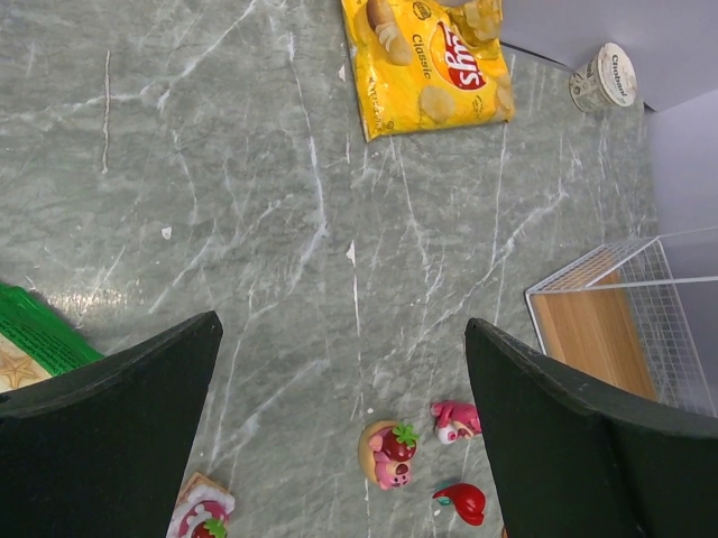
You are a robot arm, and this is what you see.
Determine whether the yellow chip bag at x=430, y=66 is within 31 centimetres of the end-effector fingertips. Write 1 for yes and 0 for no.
0
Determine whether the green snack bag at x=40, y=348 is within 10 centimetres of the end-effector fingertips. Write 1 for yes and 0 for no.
0
